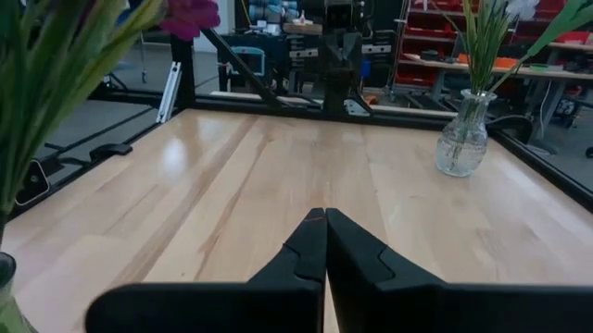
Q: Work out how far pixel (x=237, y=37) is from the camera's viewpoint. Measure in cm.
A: 258.6
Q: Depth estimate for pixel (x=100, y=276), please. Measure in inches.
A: 10.6
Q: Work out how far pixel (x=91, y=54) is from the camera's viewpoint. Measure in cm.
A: 11.6
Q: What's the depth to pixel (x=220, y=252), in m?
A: 0.306
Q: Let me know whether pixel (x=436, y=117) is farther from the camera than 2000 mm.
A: Nope.
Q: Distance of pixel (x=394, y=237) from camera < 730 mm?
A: Yep.
